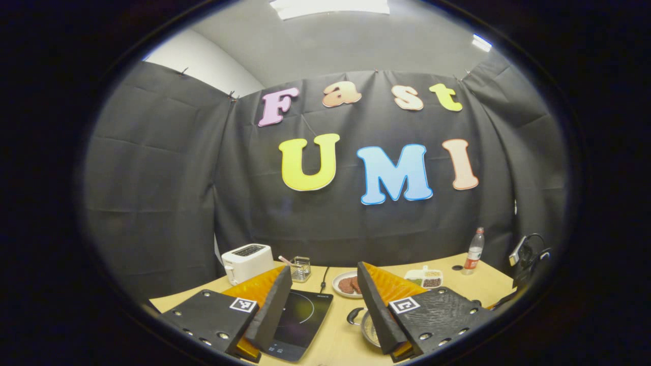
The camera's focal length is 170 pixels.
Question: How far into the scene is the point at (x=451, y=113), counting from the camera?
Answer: 772 millimetres

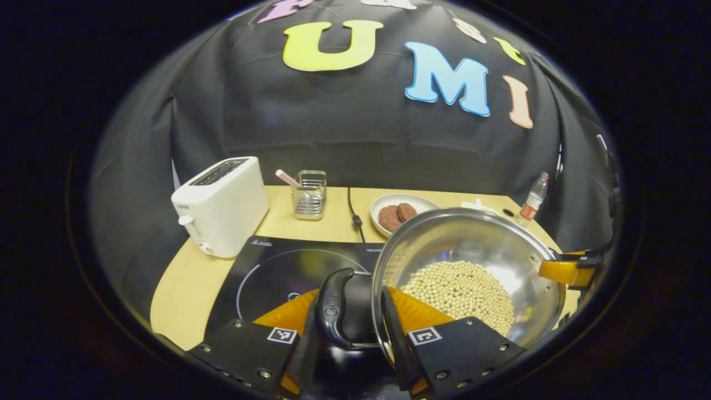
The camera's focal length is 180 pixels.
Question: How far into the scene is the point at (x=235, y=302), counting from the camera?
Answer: 171 millimetres

